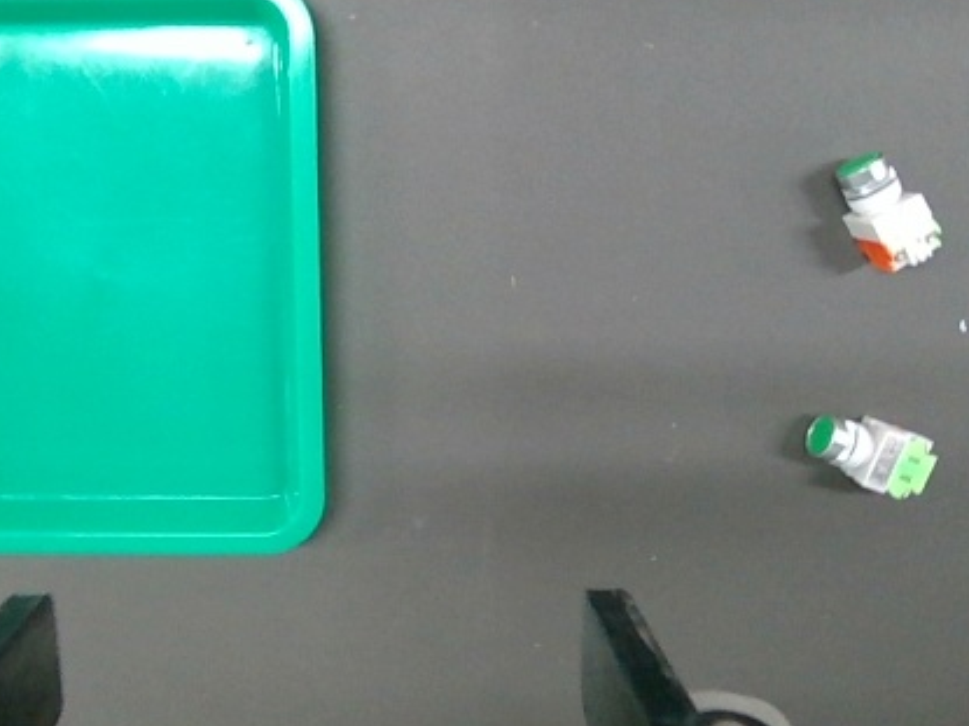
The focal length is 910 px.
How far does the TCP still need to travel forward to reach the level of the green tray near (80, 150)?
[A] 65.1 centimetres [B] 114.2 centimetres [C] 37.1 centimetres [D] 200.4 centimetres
[C]
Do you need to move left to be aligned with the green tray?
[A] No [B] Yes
[B]
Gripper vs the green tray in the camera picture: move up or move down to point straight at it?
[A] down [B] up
[B]
